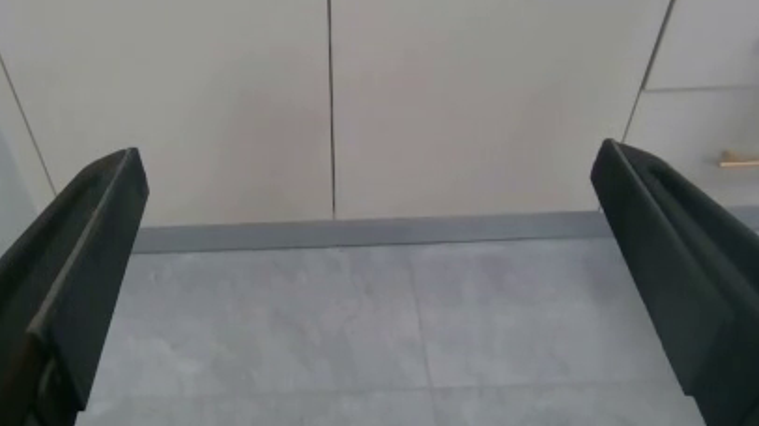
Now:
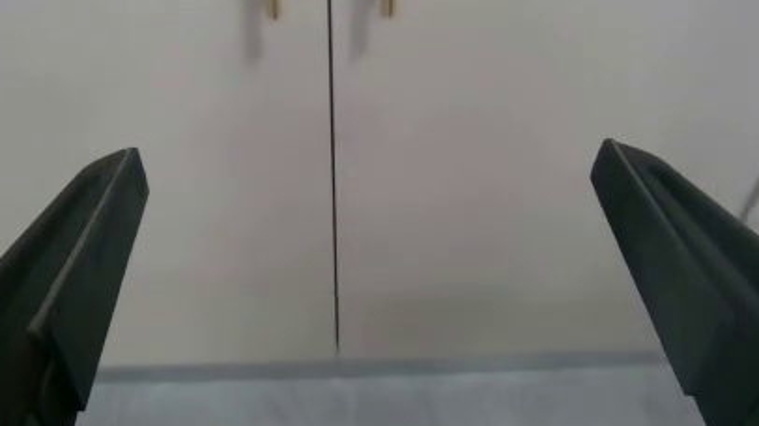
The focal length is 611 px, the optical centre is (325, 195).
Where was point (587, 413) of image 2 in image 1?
[539, 273]
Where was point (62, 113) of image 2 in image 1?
out of view
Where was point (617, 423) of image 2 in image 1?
[563, 278]
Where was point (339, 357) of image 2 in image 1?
[336, 219]
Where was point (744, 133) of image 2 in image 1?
[636, 14]
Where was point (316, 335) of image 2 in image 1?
[318, 195]
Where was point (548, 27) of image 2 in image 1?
out of view
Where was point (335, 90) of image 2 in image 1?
out of view
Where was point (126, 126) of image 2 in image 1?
[180, 2]
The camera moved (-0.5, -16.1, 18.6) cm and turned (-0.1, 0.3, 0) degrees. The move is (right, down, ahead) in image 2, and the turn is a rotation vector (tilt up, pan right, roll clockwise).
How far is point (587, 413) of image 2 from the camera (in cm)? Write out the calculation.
Match in image 1: (539, 273)
Lens distortion: small
Without the rotation = (539, 273) rotated by (0.1, -0.3, 0) degrees = (535, 272)
Shift in y = 272 − 413 = -141 px
Pixels from centre = 272 − 195 = 77 px
Depth = (focal length × move down − pixels from centre × move ahead) ÷ shift = (611 × (-16.1) − 77 × 18.6) ÷ (-141) = (-9837.1 − 1432.2) ÷ (-141) = -11269.3 ÷ (-141) = 79.9 cm
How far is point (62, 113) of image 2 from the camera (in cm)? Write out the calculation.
Match in image 1: out of view, so can't triangulate
Depth ≈ 48.0 cm
